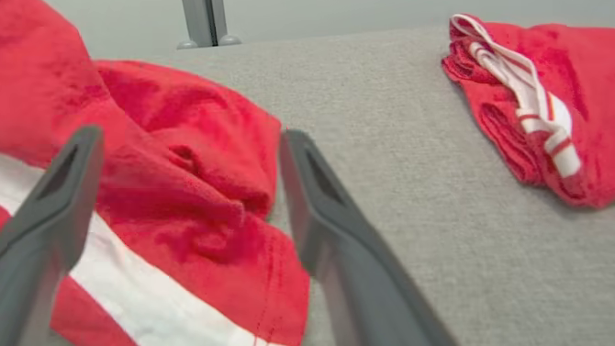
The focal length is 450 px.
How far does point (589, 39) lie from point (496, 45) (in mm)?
68

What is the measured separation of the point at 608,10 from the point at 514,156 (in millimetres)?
582

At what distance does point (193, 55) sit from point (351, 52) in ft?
0.464

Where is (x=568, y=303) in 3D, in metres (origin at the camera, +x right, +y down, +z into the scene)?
(0.101, 0.051, 0.212)

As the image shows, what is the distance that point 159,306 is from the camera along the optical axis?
0.176 meters

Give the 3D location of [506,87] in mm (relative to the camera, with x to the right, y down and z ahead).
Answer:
(119, -54, 305)

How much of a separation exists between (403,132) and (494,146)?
0.048 metres

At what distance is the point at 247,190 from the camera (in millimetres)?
228

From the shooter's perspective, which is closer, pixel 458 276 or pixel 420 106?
pixel 458 276

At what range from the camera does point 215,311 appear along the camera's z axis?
0.186m

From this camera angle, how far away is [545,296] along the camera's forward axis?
0.213 metres

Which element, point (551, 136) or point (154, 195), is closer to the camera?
point (154, 195)

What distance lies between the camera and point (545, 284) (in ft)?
0.715

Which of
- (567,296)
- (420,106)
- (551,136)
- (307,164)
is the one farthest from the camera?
(420,106)

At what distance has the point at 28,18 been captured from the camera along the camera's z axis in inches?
6.76

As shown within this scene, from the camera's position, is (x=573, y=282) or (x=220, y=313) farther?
(x=573, y=282)

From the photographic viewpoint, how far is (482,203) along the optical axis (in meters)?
0.249

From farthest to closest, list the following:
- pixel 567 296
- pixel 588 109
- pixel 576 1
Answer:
pixel 576 1 → pixel 588 109 → pixel 567 296

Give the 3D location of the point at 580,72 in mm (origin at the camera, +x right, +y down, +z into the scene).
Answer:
(155, -60, 295)

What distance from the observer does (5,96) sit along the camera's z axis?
163 mm

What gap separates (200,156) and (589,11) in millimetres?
695

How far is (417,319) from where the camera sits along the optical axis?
71 mm

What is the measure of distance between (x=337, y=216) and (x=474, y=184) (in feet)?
0.622
